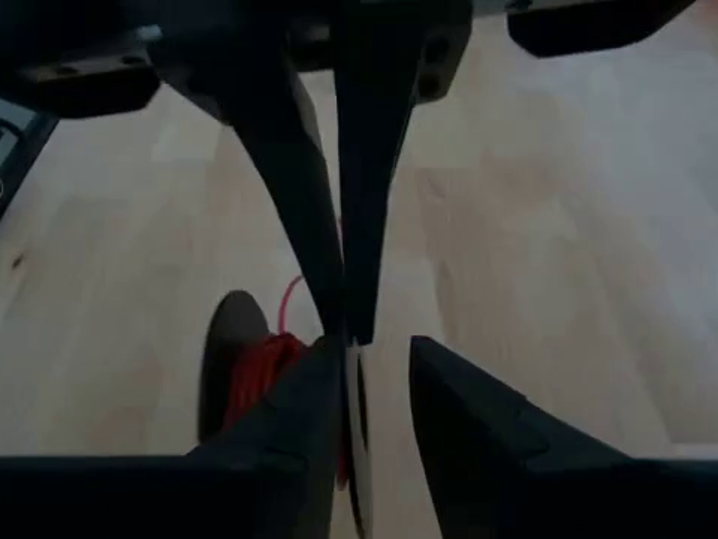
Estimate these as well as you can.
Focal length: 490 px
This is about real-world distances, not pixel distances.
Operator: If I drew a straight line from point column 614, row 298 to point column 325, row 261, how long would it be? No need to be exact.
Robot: ~188 mm
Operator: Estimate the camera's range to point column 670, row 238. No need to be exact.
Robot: ~279 mm
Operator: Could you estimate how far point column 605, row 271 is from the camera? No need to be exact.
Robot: ~261 mm
